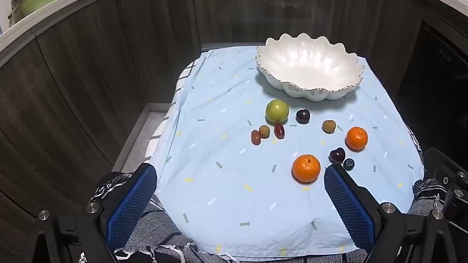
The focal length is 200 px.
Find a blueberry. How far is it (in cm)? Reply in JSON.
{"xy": [348, 163], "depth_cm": 32.0}
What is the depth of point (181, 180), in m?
0.325
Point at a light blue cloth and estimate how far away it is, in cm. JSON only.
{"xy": [230, 193], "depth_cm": 30.7}
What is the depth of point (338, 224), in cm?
24.8
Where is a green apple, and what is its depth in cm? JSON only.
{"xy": [276, 112], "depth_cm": 39.9}
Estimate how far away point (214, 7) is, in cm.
73.0
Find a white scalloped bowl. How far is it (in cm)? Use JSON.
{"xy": [313, 69], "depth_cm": 56.7}
